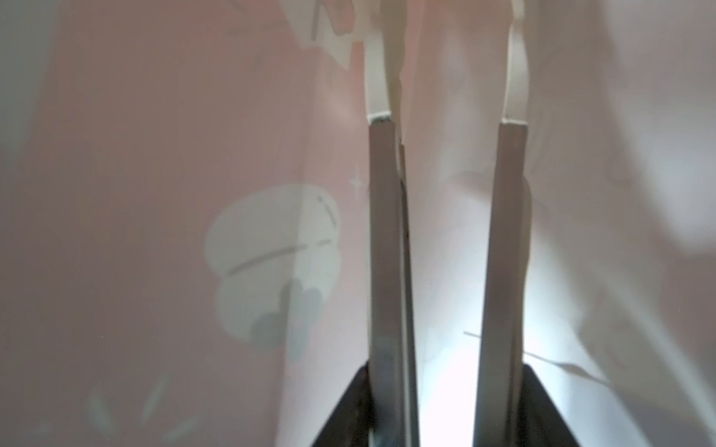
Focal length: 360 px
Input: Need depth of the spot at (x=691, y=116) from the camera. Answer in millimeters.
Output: 85
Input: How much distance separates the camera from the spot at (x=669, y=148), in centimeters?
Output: 9.2
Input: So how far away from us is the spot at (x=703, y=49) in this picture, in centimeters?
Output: 7.8
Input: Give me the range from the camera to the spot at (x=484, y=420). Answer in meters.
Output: 0.080
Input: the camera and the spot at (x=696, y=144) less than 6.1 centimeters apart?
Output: no
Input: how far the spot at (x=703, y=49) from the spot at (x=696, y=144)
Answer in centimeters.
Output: 2.6
